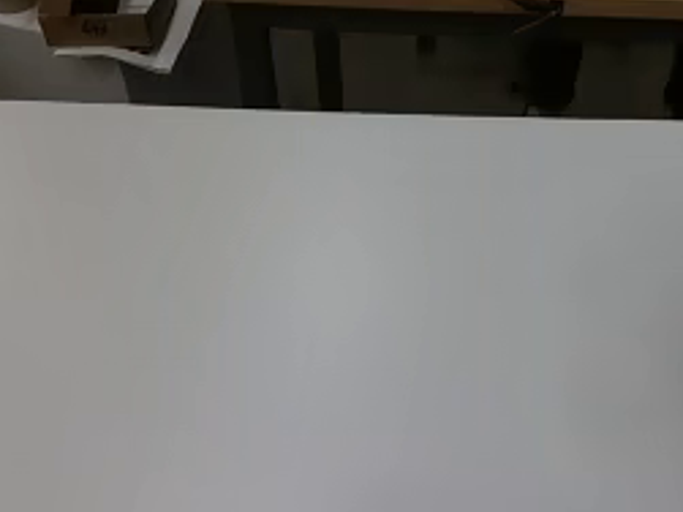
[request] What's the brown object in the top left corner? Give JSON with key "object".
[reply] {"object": "cardboard box"}
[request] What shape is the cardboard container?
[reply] Rectangular, like a shallow box
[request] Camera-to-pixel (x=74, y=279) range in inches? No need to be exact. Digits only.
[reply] 25
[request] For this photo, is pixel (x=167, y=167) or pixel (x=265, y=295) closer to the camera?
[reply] pixel (x=265, y=295)
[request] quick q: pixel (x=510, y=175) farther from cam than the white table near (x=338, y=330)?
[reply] yep
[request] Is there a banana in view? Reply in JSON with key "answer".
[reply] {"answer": "no"}
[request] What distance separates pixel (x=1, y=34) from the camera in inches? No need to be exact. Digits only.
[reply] 52
